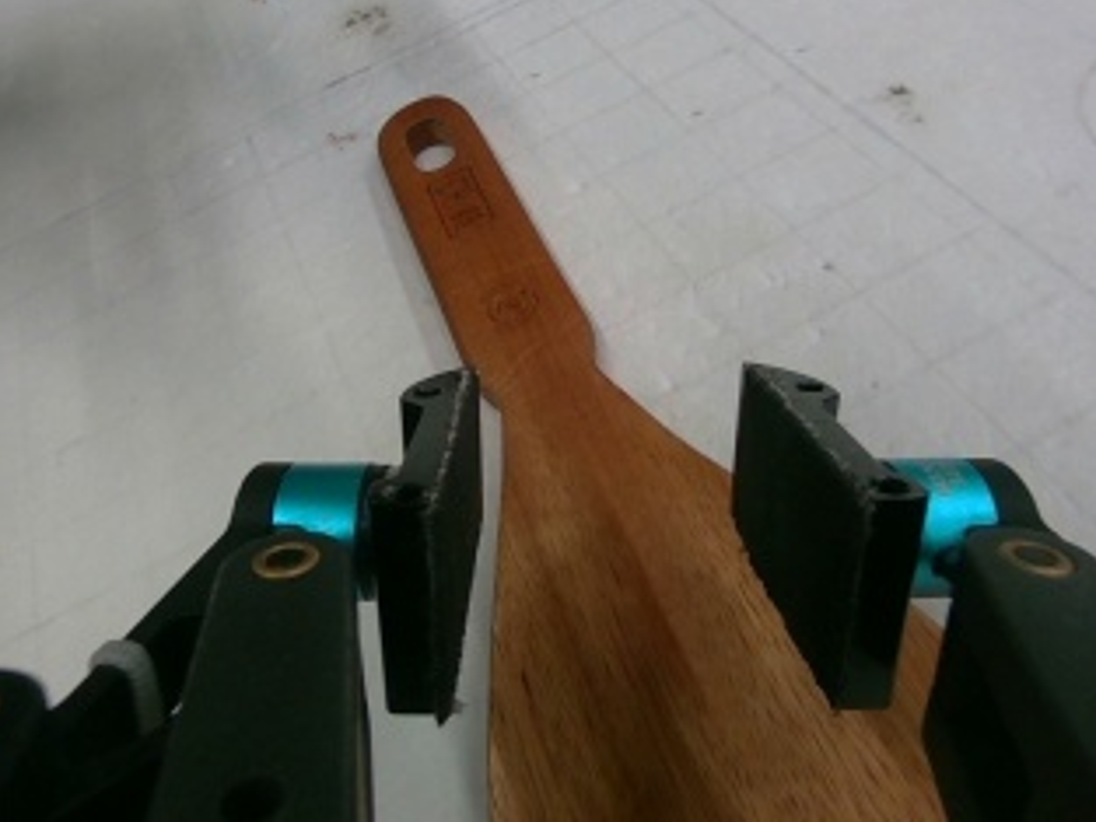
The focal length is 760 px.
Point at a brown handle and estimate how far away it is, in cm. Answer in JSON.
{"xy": [519, 323], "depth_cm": 15.1}
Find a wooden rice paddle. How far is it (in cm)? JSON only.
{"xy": [663, 722], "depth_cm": 9.1}
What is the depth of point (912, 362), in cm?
13.2
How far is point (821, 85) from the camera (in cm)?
17.4
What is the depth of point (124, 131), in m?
0.23
